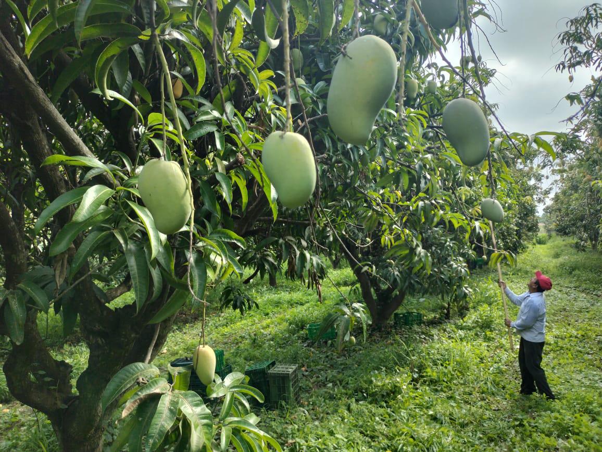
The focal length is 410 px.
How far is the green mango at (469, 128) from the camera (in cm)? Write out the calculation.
Opposite edges: (454, 99), (481, 163)
Actual span ≈ 7.9 cm
Span in pixels = √((481 − 454)² + (163 − 99)²) = 69 px
Depth = focal length × actual span ÷ span in pixels = 410 × 7.9 ÷ 69 = 46.9 cm
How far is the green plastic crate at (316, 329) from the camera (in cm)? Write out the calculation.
Opposite edges: (307, 331), (336, 332)
Actual span ≈ 36.2 cm
Span in pixels = √((336 − 307)² + (332 − 331)²) = 29 px
Depth = focal length × actual span ÷ span in pixels = 410 × 36.2 ÷ 29 = 511.8 cm
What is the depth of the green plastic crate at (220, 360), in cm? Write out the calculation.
Opposite edges: (219, 349), (219, 371)
Actual span ≈ 21.6 cm
Span in pixels = 371 − 349 = 22 px
Depth = focal length × actual span ÷ span in pixels = 410 × 21.6 ÷ 22 = 402.5 cm
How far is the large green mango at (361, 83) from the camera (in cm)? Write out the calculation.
Opposite edges: (383, 39), (336, 135)
Actual span ≈ 9.6 cm
Span in pixels = √((383 − 336)² + (135 − 39)²) = 107 px
Depth = focal length × actual span ÷ span in pixels = 410 × 9.6 ÷ 107 = 36.8 cm
